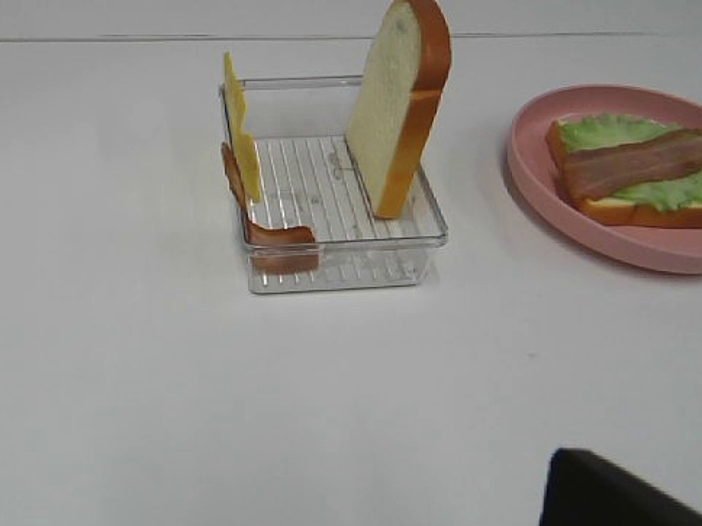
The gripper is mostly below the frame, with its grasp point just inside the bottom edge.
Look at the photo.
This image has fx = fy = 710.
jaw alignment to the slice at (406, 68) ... right by 0.11 m; up by 0.06 m
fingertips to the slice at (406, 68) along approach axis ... 0.39 m
